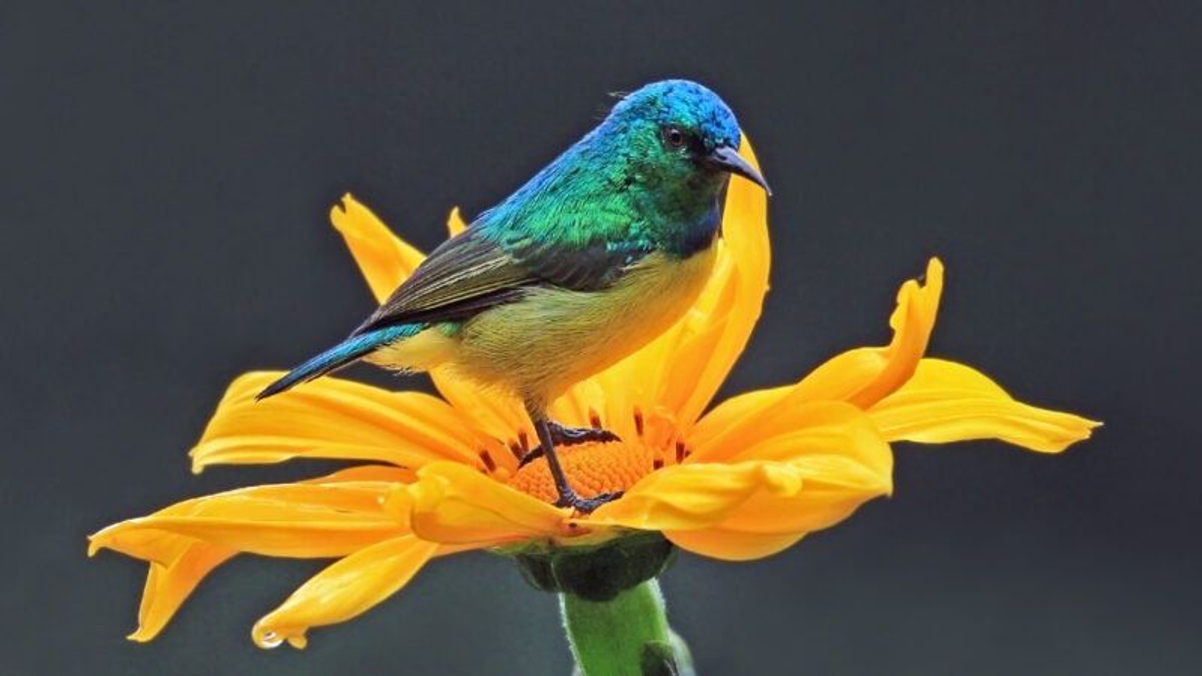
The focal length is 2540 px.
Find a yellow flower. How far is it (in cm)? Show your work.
Pixel: (504, 503)
Opposite edges: (98, 534), (1082, 421)
Span in the image = √((1082 - 98)² + (534 - 421)²) = 990 px
Real span ≈ 15.6 cm
Distance from the camera = focal length × real span / span in the image = 2540 × 15.6 / 990 = 40.0 cm
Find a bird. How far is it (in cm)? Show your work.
Pixel: (568, 265)
Opposite edges: (257, 395), (739, 129)
Span in the image = √((739 - 257)² + (395 - 129)²) = 551 px
Real span ≈ 8.9 cm
Distance from the camera = focal length × real span / span in the image = 2540 × 8.9 / 551 = 41.0 cm
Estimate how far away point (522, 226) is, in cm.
42.0
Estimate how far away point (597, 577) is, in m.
0.393
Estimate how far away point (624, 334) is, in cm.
40.9
